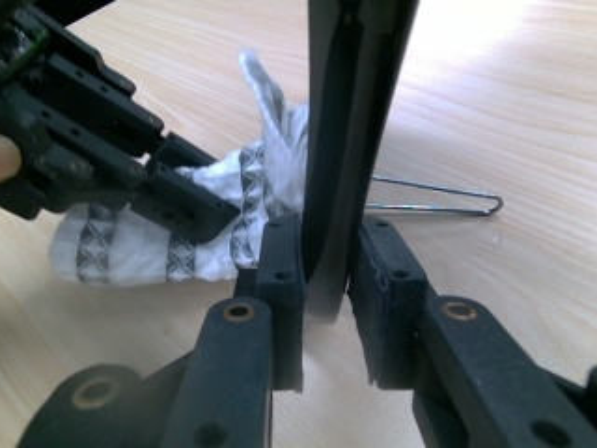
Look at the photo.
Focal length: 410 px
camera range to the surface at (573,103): 24.6 centimeters.
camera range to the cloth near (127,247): 17.1 centimeters.
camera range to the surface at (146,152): 18.0 centimeters.
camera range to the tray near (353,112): 6.8 centimeters.
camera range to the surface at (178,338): 18.6 centimeters.
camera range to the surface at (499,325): 6.7 centimeters.
